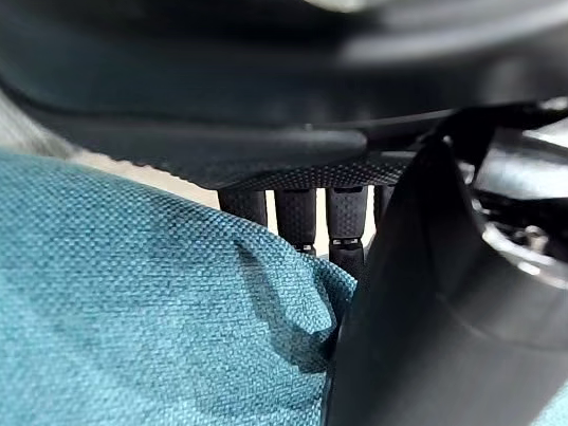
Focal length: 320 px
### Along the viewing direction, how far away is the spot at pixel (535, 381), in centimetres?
5.7 cm

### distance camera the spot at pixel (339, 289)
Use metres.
0.098 m

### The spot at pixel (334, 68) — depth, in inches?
2.0 in

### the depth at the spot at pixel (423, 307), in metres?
0.063 m

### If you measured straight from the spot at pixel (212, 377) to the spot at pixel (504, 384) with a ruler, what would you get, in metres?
0.067 m

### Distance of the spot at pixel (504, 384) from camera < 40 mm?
No

